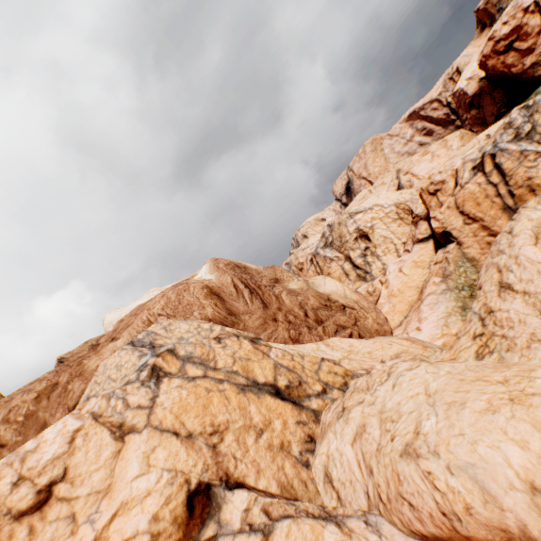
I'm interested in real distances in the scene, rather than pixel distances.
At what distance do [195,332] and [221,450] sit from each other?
519 centimetres

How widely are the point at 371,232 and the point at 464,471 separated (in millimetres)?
37881

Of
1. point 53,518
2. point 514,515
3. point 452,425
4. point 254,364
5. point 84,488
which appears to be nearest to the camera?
point 514,515

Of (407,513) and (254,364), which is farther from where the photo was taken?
(254,364)

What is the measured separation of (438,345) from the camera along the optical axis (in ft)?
57.9

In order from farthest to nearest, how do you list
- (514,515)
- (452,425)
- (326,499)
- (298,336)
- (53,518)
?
(298,336) > (326,499) > (53,518) > (452,425) > (514,515)

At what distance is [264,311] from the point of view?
1596 centimetres

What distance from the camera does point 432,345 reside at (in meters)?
16.9

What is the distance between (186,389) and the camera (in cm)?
806

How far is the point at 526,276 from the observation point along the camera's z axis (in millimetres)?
6196

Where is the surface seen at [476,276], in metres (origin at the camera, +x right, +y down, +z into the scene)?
(14.37, 0.46, 21.32)

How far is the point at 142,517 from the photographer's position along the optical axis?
5328 millimetres

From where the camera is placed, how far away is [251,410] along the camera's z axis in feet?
26.8

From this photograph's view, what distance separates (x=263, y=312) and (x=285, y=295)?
2.46 meters

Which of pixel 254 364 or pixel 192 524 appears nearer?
pixel 192 524

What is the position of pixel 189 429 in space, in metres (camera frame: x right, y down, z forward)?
(-1.92, 3.79, 7.08)

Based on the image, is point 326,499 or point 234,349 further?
point 234,349

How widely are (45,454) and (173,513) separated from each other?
10.7 feet

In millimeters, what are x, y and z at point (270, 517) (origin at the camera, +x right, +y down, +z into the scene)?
(-14, 4538, 5447)

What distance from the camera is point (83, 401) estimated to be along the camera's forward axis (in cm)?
906

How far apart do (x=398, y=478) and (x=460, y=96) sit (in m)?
76.8

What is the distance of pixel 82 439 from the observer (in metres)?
6.76

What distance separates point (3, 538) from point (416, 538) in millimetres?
7099
